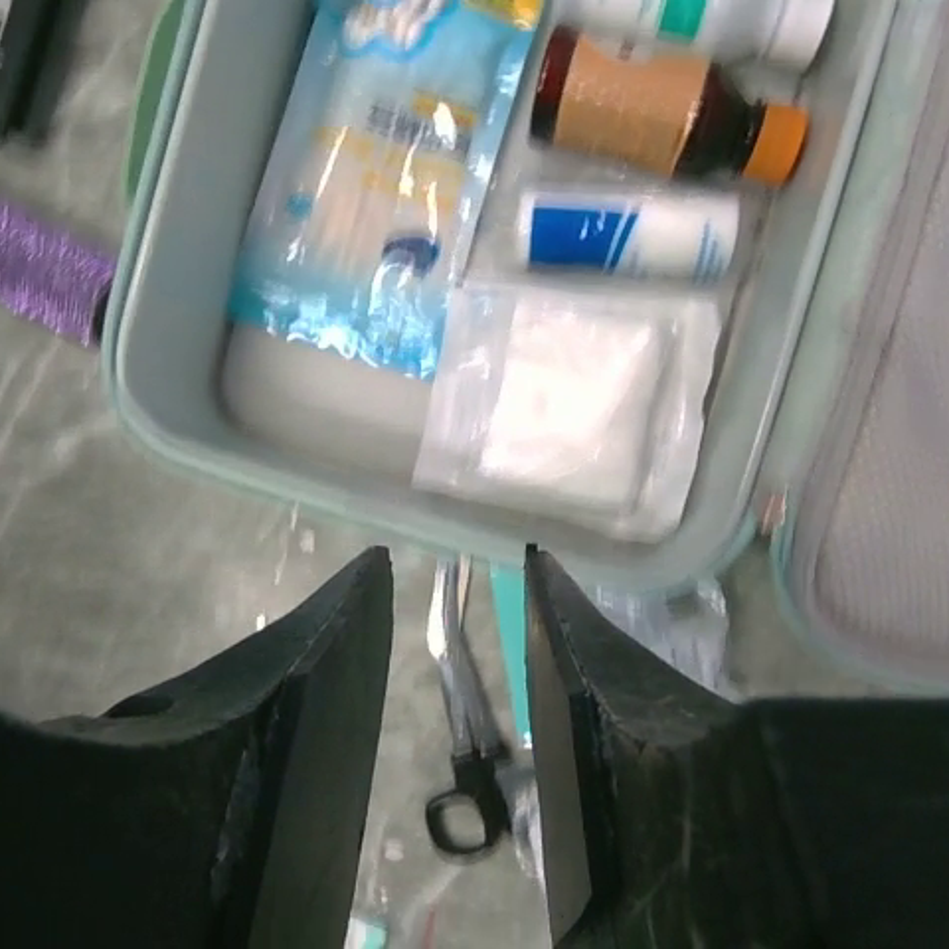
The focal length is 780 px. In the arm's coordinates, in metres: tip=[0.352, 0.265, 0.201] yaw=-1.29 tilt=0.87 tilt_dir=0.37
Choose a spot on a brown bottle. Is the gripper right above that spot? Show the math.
Brown bottle: at (659, 109)
Where the gripper would land: (518, 512)
Offset right in the image: about 0.052 m
Offset up in the image: about 0.147 m
Image right, in the arm's axes = (cos(yaw), sin(yaw)) = (cos(-1.29), sin(-1.29)) = (0.277, -0.961)
Image up, in the arm's axes = (-sin(yaw), cos(yaw)) = (0.961, 0.277)
Move = offset right * image right + offset up * image up = 0.052 * (0.277, -0.961) + 0.147 * (0.961, 0.277) = (0.156, -0.009) m
Target = tip + move = (0.352, 0.265) + (0.156, -0.009) = (0.508, 0.256) m
Distance to move = sqrt(0.156^2 + (-0.009)^2) = 0.156 m
Lined up (within 0.02 m)? 0.156 >= 0.02, so no
